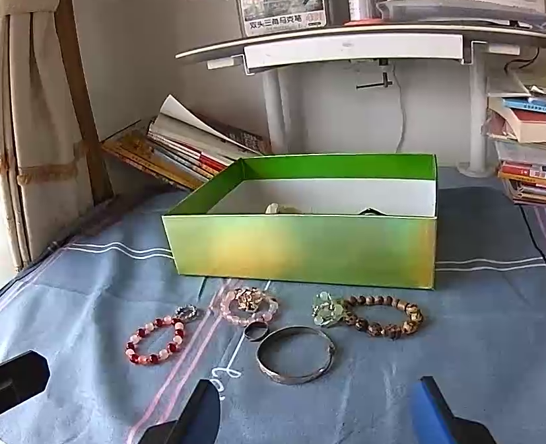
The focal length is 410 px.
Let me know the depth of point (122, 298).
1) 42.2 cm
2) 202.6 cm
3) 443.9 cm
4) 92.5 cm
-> 1
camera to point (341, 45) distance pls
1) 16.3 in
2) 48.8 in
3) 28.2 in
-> 1
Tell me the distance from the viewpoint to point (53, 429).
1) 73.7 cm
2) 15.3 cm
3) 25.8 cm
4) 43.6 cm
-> 3
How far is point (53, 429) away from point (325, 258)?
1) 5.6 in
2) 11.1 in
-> 2
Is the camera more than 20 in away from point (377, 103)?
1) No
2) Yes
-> 2
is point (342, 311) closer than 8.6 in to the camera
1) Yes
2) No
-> 2
